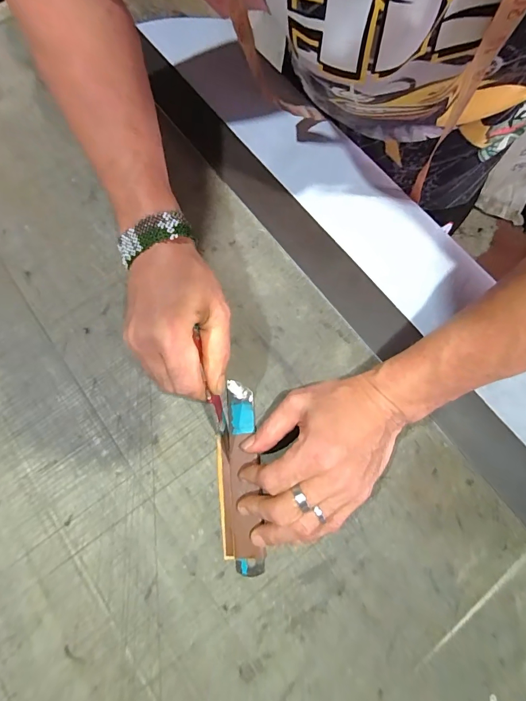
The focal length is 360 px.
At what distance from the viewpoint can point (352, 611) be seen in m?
0.288

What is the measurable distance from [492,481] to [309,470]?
177 mm

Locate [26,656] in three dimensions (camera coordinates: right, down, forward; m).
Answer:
(-0.186, 0.240, 0.284)

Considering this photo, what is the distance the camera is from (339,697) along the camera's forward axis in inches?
10.74

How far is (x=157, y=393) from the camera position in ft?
1.108

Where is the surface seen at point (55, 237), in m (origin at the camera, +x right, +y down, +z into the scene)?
(-0.219, -0.120, 0.384)

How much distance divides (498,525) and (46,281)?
0.476 metres

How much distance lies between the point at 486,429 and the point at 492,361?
0.374ft

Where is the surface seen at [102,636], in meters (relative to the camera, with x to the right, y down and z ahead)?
(-0.128, 0.228, 0.288)

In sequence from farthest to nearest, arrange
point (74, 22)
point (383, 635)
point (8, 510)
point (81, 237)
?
point (81, 237) > point (8, 510) > point (383, 635) > point (74, 22)

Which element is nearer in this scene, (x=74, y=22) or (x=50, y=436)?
(x=74, y=22)

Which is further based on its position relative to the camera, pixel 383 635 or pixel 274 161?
pixel 274 161

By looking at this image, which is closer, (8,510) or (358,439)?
(358,439)

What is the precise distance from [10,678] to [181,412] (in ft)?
0.778

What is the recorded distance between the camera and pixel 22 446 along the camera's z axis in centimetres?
32.7

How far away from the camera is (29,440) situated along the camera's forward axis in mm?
328

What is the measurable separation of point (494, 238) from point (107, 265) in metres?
1.408

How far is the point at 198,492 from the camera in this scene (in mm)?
315

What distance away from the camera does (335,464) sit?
0.833 ft

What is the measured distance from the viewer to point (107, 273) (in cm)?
37.2

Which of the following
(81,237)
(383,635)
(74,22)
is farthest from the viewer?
(81,237)

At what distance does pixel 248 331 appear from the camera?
355 mm

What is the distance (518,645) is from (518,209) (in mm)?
1410
